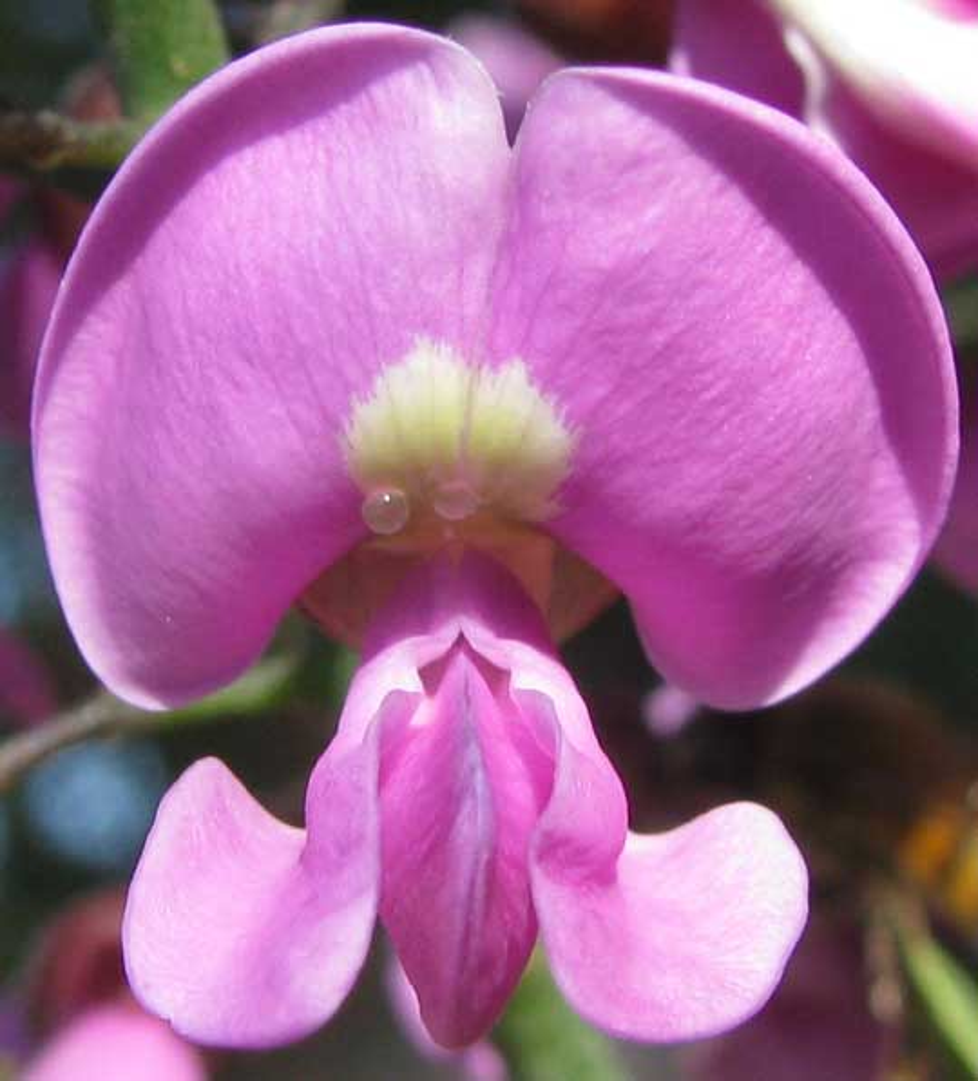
**Checking: how far is the pink flower at (477, 511) from the point at (585, 205)?**
about 0.3 in

**Distance of the pink flower at (477, 511) from the lens?**
about 2.2 in

**In this picture, how far from the camera is the point at (585, 205)?**
about 2.0 in

**Estimate how far the point at (138, 565) lies from the point at (930, 516) in the physical scene.**
about 0.5 in

**I'd like the distance from the camera to the point at (138, 565).**
about 2.1 in

